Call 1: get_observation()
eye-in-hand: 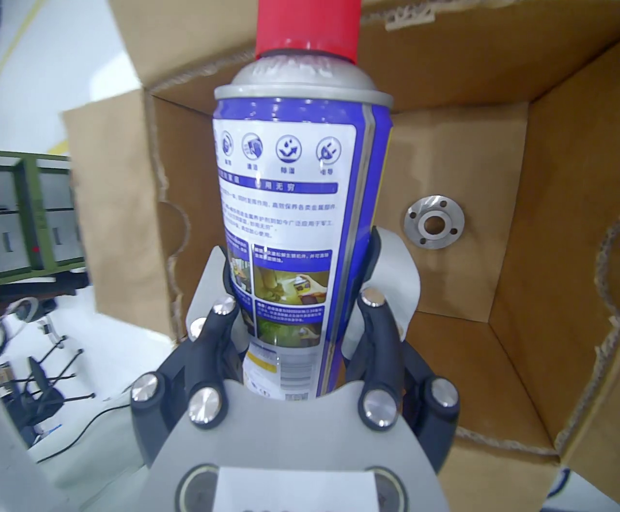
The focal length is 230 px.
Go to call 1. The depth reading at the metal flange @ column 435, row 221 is 23.7 cm.
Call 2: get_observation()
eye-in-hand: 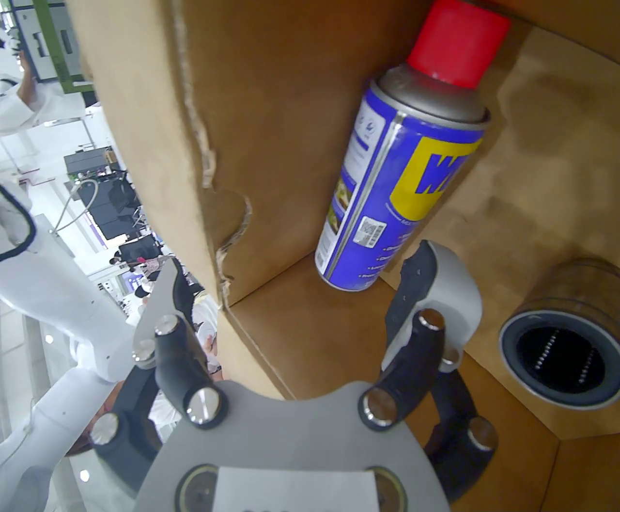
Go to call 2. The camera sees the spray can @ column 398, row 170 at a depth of 11.4 cm.
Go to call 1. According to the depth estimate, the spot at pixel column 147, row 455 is 5.6 cm from the camera.
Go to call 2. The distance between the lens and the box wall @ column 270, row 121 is 10.4 cm.
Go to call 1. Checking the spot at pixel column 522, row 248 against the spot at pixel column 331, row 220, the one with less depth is the spot at pixel column 331, row 220.
